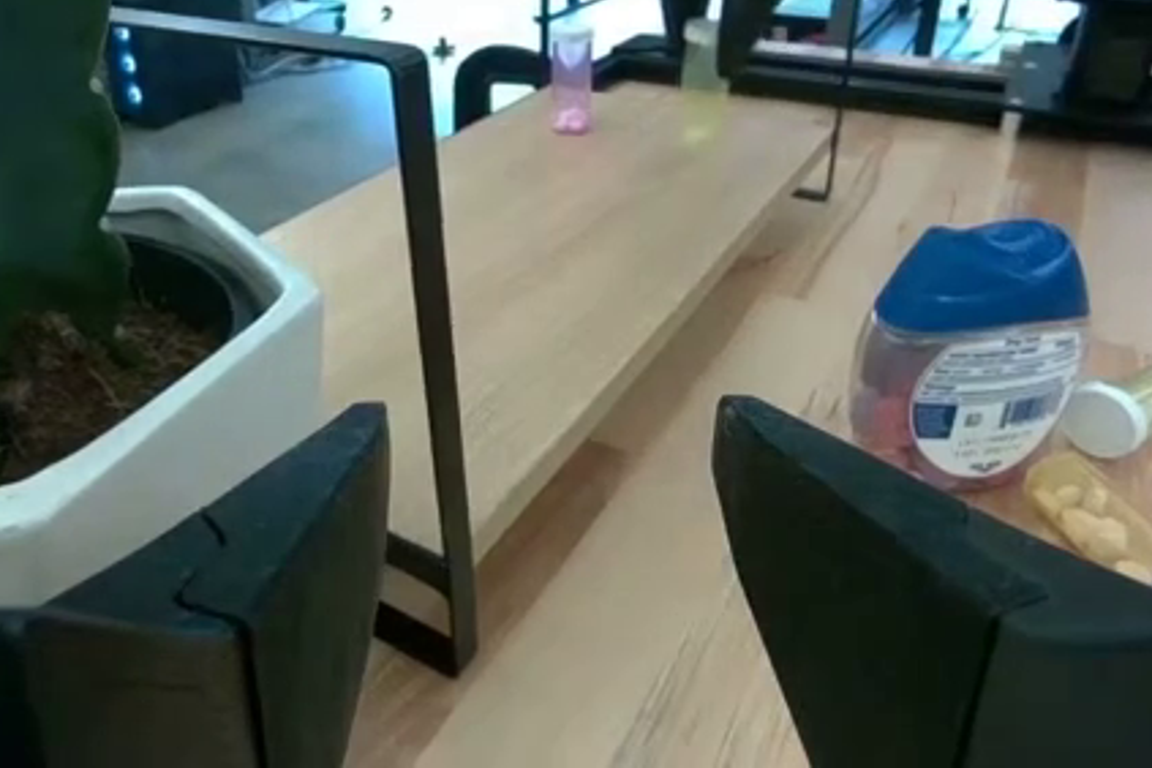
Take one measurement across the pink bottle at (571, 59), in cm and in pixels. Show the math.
Physical size ≈ 6.7 cm
Opposite edges: (571, 17), (571, 132)
Apparent size = 132 − 17 = 115 px
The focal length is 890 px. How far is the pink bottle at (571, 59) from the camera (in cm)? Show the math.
Distance = focal length × physical size ÷ apparent size = 890 × 6.7 ÷ 115 = 51.9 cm
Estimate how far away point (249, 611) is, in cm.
6.0
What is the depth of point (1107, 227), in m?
0.495
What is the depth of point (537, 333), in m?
0.337
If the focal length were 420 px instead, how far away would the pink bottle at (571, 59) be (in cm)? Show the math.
Distance = focal length × physical size ÷ apparent size = 420 × 6.7 ÷ 115 = 24.5 cm
